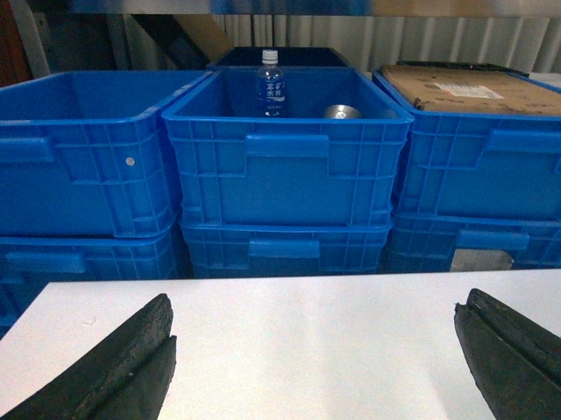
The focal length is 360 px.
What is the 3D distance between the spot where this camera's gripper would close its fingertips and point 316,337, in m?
0.33

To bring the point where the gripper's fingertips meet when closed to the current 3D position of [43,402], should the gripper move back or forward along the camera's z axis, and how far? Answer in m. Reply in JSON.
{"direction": "back", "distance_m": 0.037}

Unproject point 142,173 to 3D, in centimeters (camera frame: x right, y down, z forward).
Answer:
(-17.9, -5.9, 43.4)

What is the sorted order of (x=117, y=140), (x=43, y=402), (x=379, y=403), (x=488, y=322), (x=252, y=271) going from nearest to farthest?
(x=43, y=402) → (x=488, y=322) → (x=379, y=403) → (x=117, y=140) → (x=252, y=271)

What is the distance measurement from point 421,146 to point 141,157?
0.37 m

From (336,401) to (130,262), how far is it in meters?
0.33

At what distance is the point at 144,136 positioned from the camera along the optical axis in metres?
0.42

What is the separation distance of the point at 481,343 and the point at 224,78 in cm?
78.5

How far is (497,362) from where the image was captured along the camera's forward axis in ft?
0.29

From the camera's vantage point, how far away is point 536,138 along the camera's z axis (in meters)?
0.46

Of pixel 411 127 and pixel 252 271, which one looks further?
pixel 252 271

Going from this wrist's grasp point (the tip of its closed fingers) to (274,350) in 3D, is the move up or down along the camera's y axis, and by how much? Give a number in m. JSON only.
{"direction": "down", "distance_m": 0.120}

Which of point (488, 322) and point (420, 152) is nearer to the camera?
point (488, 322)

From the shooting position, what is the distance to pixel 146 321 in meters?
0.09

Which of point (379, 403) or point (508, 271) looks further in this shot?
point (508, 271)

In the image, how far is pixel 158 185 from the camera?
1.521 feet

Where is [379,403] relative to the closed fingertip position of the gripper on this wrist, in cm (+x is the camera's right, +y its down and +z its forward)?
(7.7, 15.2, 24.0)

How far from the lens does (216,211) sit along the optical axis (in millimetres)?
503

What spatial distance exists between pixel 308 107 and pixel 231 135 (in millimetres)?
424

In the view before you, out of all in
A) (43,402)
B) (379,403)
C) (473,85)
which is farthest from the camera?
(473,85)

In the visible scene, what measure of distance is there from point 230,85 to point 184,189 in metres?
0.40

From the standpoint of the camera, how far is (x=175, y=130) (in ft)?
1.44

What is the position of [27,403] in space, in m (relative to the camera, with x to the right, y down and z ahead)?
(-0.046, 0.032, 0.063)

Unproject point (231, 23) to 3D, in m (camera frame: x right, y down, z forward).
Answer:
(-0.269, -0.941, 1.663)

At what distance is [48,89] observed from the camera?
0.65 metres

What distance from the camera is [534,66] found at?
74.98 inches

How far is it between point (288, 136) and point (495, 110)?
0.30 metres
